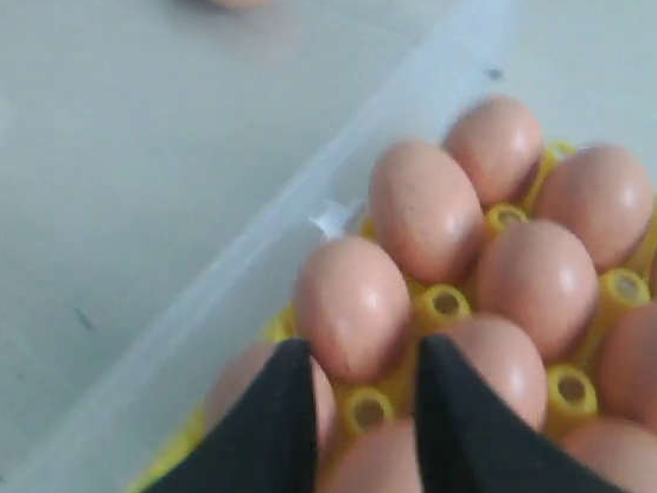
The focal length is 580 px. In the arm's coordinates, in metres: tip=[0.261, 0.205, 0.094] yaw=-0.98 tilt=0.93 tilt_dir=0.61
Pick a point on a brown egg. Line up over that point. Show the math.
Brown egg: at (376, 479)
Where the gripper would land: (359, 440)
Gap right in the picture ~ 0.005 m
Gap up in the picture ~ -0.011 m
Picture right, in the arm's axes = (cos(yaw), sin(yaw)) = (cos(-0.98), sin(-0.98)) = (0.557, -0.830)
Picture up, in the arm's axes = (-sin(yaw), cos(yaw)) = (0.830, 0.557)
Move = gap right * picture right + gap up * picture up = 0.005 * (0.557, -0.830) + (-0.011) * (0.830, 0.557) = (-0.006, -0.010) m
Target = tip + move = (0.261, 0.205) + (-0.006, -0.010) = (0.255, 0.195) m
Length of the move = sqrt((-0.006)**2 + (-0.010)**2) = 0.012 m
Already lined up (within 0.02 m)? 0.012 < 0.02, so yes
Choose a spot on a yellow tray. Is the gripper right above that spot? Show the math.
Yellow tray: at (440, 305)
Where the gripper would land: (359, 440)
Gap right in the picture ~ 0.030 m
Gap up in the picture ~ 0.052 m
Picture right, in the arm's axes = (cos(yaw), sin(yaw)) = (cos(-0.98), sin(-0.98)) = (0.557, -0.830)
Picture up, in the arm's axes = (-sin(yaw), cos(yaw)) = (0.830, 0.557)
Move = gap right * picture right + gap up * picture up = 0.030 * (0.557, -0.830) + 0.052 * (0.830, 0.557) = (0.060, 0.004) m
Target = tip + move = (0.261, 0.205) + (0.060, 0.004) = (0.321, 0.209) m
Length of the move = sqrt(0.060**2 + 0.004**2) = 0.060 m
Lined up (within 0.02 m)? 0.060 >= 0.02, so no
